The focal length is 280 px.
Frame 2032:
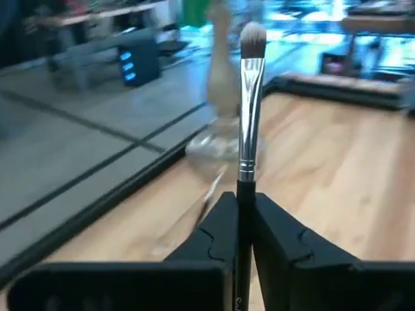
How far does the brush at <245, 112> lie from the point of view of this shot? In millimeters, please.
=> 97
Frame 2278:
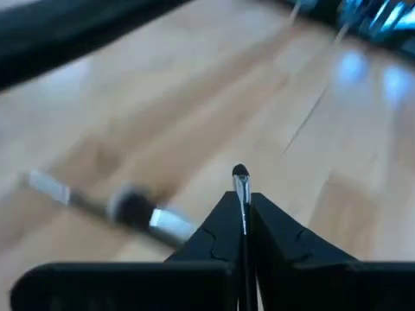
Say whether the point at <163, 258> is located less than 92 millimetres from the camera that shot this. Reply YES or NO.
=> NO
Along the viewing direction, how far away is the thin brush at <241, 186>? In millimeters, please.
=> 108
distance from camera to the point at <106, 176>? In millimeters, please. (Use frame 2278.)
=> 190
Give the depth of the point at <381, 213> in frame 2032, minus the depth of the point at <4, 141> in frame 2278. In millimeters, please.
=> 163
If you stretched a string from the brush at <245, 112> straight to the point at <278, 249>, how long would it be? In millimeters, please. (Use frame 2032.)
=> 48
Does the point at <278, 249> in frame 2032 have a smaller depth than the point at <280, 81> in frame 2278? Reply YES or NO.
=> YES
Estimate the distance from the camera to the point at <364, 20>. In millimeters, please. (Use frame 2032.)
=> 1585
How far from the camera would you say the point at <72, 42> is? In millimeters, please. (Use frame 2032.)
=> 3298
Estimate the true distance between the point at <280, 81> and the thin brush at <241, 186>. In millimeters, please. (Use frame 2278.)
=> 271
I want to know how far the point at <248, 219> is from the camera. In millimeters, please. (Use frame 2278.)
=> 92
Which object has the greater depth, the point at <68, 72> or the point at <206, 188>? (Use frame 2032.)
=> point at <68, 72>
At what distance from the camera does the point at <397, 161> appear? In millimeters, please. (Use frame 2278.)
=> 279
